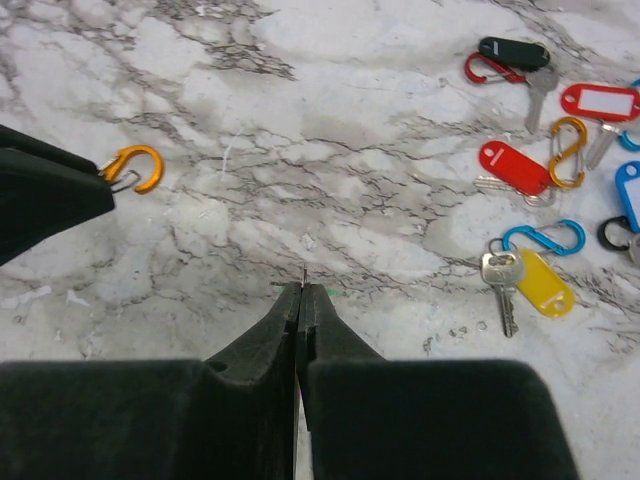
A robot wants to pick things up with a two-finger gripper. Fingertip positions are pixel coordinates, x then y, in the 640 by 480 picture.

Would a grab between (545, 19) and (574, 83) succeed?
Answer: No

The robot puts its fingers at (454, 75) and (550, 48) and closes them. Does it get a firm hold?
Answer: Yes

